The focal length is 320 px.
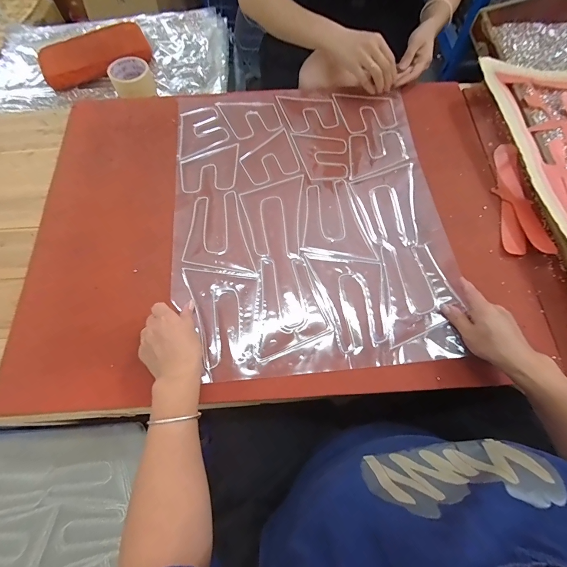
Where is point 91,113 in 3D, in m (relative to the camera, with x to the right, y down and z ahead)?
(-0.376, -0.334, 0.619)

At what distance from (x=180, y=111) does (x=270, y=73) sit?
1.359ft

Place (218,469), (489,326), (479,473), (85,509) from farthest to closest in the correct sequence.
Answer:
(85,509) → (218,469) → (489,326) → (479,473)

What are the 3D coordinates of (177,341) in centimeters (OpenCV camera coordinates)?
(-13.4, 7.4, 40.0)

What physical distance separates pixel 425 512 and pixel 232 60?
5.802 ft

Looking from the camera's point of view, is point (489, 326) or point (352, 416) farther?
point (352, 416)

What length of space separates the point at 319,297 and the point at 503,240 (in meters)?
0.318

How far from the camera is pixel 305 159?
0.587 m

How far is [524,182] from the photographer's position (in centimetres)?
54.7

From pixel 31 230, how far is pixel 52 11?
1.527 metres

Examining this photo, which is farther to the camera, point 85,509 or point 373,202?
point 85,509

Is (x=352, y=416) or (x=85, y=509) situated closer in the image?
(x=352, y=416)

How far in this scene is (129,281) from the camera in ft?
1.631

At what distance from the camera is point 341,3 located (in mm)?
789

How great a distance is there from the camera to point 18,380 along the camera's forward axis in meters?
0.413

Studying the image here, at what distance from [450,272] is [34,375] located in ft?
1.967

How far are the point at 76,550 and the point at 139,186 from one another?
2.244 feet

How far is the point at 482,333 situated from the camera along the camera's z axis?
0.398m

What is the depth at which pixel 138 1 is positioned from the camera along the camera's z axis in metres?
1.300

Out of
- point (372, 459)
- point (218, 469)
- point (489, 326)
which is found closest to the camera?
point (372, 459)

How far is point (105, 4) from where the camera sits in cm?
133.2

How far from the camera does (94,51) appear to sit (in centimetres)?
77.7

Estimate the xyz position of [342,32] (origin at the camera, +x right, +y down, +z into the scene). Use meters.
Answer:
(0.111, -0.472, 0.593)
